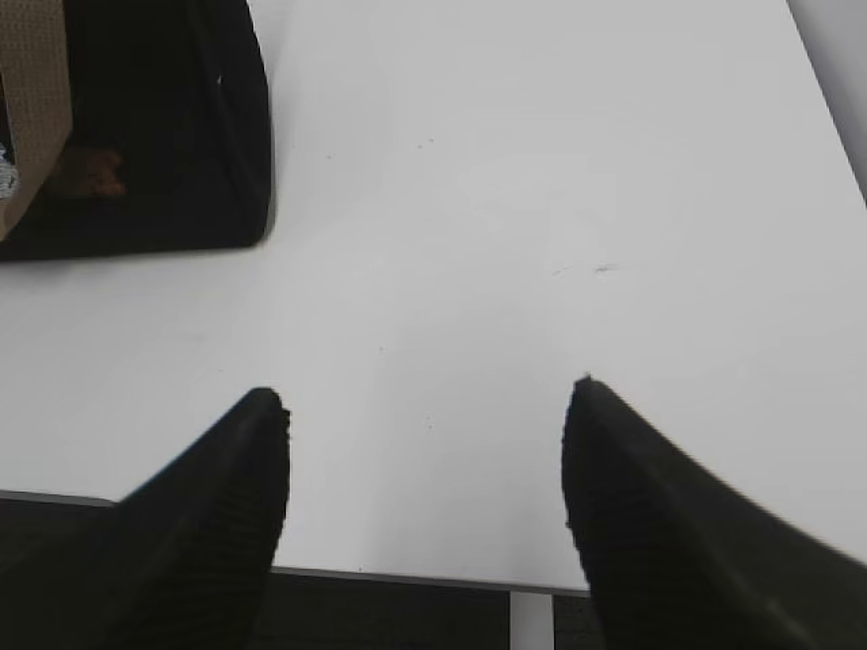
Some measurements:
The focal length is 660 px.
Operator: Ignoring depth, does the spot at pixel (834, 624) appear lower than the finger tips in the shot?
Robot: Yes.
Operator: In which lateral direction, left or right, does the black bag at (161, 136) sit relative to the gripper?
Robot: Left.
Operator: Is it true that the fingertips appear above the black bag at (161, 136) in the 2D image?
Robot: No.
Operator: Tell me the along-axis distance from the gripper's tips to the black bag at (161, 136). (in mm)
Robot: 240 millimeters.
